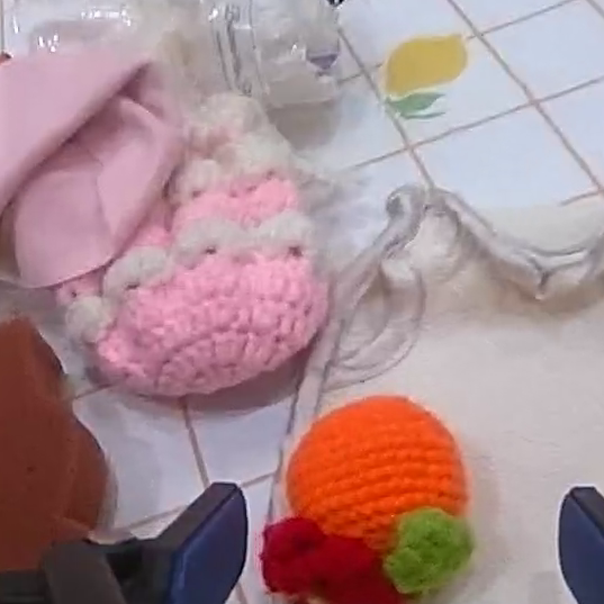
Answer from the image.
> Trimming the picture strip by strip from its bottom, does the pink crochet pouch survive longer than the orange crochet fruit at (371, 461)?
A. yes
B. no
A.
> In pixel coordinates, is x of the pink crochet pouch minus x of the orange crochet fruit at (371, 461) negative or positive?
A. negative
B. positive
A.
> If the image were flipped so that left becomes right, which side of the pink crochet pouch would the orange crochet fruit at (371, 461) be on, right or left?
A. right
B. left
B.
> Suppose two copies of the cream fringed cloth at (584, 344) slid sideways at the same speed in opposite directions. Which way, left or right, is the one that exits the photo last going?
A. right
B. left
B.
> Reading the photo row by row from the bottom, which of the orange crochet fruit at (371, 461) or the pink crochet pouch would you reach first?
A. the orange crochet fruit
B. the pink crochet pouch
A.
